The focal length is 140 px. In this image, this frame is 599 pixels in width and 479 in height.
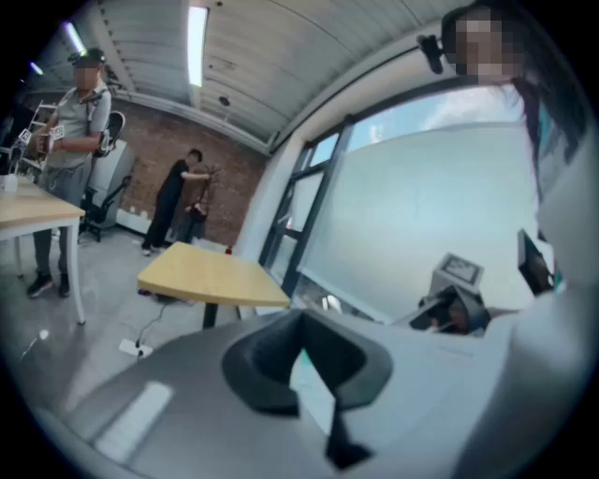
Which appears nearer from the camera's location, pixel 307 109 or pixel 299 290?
pixel 299 290

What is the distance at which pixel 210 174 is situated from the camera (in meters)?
2.354

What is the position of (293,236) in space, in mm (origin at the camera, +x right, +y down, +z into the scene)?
(-88, -36, 1596)

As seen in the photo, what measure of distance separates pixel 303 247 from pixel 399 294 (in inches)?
34.12

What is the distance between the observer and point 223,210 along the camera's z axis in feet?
9.060

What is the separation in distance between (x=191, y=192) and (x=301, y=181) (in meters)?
2.217

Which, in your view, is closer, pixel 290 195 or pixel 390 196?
pixel 390 196

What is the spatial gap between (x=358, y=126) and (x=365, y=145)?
1.332 ft

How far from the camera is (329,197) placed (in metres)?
1.354

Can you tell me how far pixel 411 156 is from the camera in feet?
2.411

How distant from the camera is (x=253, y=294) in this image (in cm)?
58.7

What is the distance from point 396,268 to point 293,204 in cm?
167.2

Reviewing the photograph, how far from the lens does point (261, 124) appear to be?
7.728 ft

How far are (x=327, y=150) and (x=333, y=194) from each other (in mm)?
882

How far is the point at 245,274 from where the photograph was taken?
0.775 m

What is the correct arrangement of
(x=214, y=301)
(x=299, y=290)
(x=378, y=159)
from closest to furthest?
1. (x=214, y=301)
2. (x=378, y=159)
3. (x=299, y=290)

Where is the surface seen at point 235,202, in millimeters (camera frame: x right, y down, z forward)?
(-1432, -805, 2860)

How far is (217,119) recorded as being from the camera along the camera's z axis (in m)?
1.902

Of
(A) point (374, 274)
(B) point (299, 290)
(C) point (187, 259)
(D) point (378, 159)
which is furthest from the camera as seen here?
(B) point (299, 290)

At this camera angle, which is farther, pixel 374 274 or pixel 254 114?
pixel 254 114

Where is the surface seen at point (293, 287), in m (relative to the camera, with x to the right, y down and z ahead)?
(-0.076, 0.474, 1.336)

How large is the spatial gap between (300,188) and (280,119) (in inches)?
58.76

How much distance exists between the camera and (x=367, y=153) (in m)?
1.086
